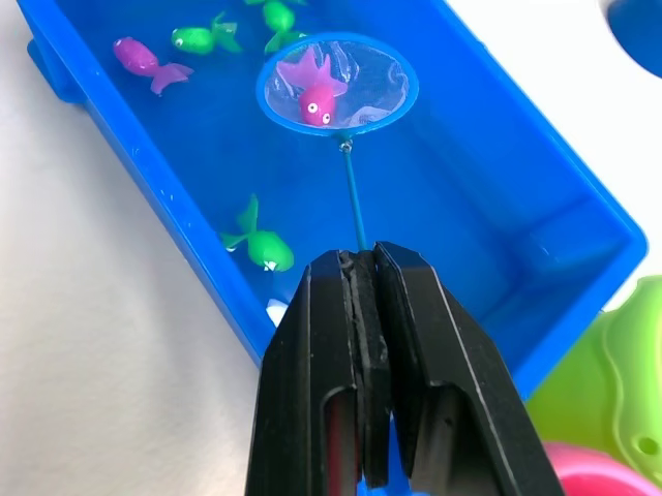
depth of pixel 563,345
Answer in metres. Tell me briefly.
It's roughly 0.173m from the lens.
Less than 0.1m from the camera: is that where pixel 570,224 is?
nope
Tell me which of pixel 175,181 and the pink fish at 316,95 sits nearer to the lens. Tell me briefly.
I'd say pixel 175,181.
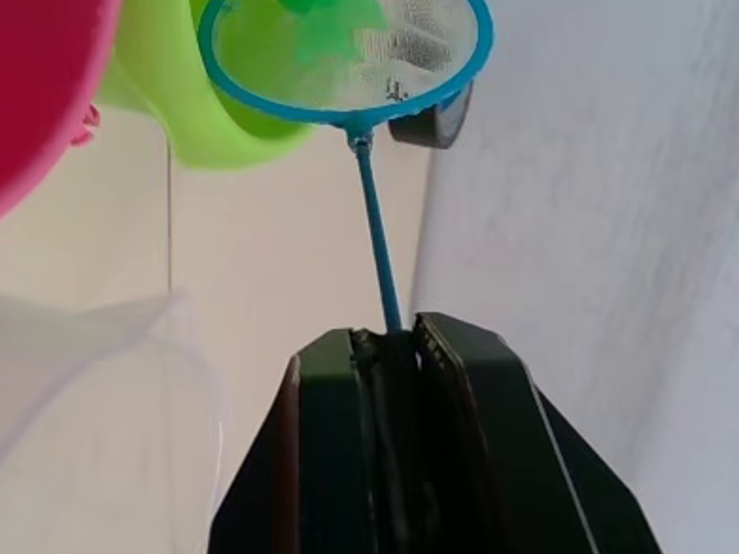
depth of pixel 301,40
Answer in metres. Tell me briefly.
It's roughly 0.177m from the lens.
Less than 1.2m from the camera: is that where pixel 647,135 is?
yep
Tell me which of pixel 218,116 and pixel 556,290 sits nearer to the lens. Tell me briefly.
I'd say pixel 218,116.
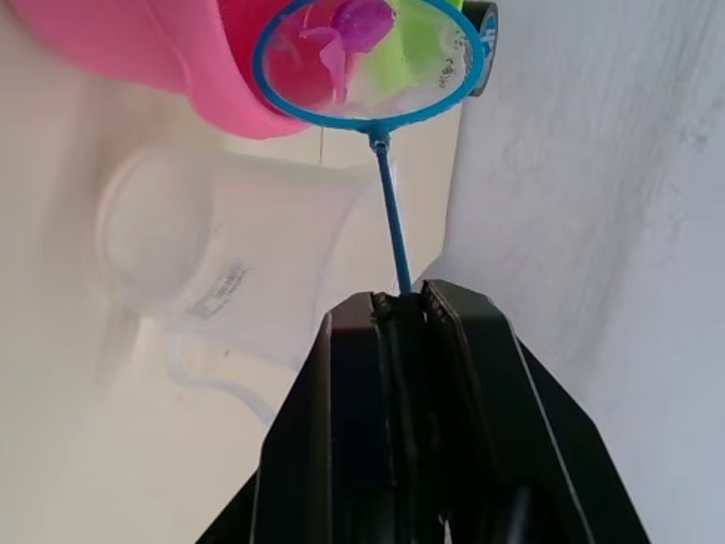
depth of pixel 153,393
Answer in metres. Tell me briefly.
It's roughly 0.260m from the lens.
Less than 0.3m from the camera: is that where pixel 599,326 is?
nope
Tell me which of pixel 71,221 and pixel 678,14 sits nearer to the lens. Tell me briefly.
I'd say pixel 71,221.
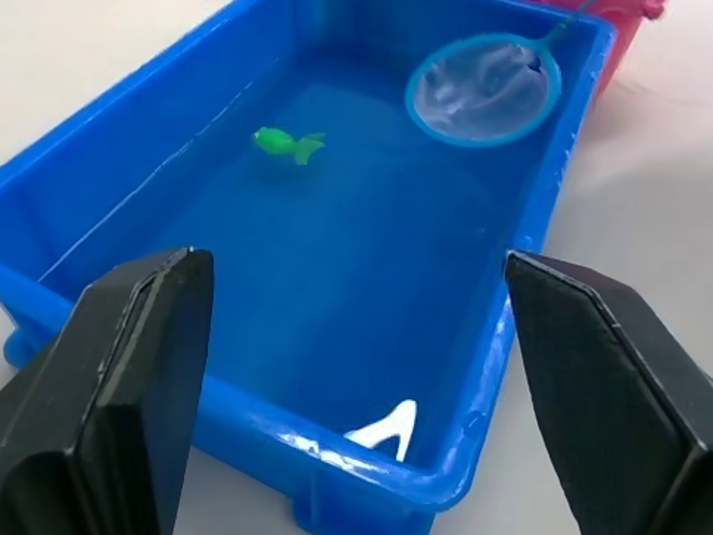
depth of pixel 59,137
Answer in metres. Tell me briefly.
It's roughly 0.213m from the lens.
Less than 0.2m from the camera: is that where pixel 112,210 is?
nope
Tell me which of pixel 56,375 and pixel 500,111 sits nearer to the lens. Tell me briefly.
I'd say pixel 56,375.
